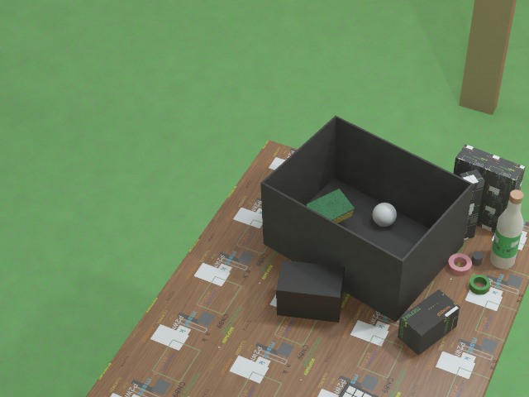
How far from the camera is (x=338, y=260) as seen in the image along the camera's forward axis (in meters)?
2.303

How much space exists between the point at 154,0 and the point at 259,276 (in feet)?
8.750

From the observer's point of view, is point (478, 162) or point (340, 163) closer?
point (478, 162)

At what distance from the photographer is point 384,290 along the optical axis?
225.2cm

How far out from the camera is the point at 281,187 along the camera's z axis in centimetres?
240.7

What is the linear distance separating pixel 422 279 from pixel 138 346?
2.242 feet

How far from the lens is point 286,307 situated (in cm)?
229.4

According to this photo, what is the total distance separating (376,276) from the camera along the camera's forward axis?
224.0 cm

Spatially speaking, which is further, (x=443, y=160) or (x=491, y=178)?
(x=443, y=160)

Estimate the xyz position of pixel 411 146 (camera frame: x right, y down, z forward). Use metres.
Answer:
(0.596, -0.210, 3.991)

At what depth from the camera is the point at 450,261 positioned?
7.861 ft

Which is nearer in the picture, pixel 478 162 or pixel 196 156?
pixel 478 162

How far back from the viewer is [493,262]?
2.403 meters

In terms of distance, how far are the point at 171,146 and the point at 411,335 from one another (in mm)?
2025

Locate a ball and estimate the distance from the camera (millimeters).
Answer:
[384, 214], 2460 millimeters

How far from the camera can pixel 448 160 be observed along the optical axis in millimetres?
3929

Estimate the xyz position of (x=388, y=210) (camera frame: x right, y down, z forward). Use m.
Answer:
(0.312, 0.030, 2.463)

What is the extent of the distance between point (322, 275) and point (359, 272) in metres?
0.086
